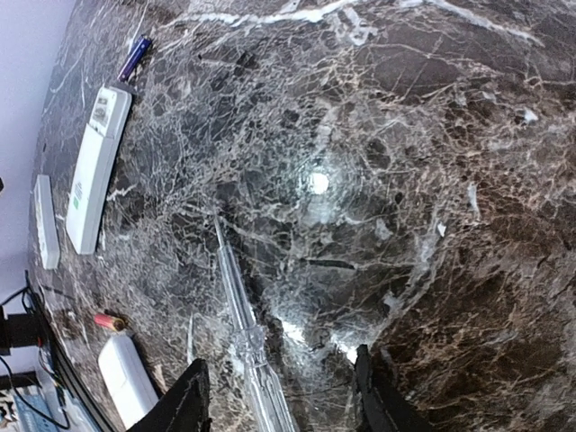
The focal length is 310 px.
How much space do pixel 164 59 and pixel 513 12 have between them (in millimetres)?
196

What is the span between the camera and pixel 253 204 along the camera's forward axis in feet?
0.41

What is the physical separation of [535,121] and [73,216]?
30.1 centimetres

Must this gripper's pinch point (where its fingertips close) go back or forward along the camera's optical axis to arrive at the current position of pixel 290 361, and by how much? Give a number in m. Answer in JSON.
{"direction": "forward", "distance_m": 0.019}

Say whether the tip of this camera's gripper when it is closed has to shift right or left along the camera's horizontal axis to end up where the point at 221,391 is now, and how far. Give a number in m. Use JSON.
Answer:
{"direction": "left", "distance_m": 0.029}

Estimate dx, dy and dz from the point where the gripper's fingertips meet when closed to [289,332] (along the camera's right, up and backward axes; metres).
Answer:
(0.003, 0.007, -0.020)

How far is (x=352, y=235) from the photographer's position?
0.330 feet

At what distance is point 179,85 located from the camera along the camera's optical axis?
0.542 feet

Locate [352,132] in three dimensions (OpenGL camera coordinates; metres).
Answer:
(0.025, 0.029, -0.102)

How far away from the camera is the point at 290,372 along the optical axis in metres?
0.11

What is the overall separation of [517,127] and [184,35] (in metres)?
0.19

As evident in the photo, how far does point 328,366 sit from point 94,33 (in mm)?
442

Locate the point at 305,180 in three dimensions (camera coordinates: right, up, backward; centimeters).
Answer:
(1.0, 1.3, -11.2)

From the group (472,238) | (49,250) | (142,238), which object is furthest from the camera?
(49,250)

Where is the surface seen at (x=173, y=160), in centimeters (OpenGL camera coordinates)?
(-5.9, 3.1, -16.3)

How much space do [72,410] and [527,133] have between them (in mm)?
555

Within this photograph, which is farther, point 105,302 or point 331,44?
point 105,302

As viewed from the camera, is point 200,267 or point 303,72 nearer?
point 303,72

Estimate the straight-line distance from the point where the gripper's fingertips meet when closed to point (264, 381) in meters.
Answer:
0.03

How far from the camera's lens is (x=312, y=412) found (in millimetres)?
105

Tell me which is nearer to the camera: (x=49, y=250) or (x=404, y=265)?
(x=404, y=265)

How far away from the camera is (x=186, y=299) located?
15.2 cm

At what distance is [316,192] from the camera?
109 millimetres

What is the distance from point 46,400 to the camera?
0.51 meters

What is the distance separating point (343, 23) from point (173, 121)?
4.28 inches

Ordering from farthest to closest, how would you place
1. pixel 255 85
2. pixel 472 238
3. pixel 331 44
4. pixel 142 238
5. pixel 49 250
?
pixel 49 250 > pixel 142 238 > pixel 255 85 > pixel 331 44 > pixel 472 238

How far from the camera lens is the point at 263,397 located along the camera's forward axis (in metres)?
0.11
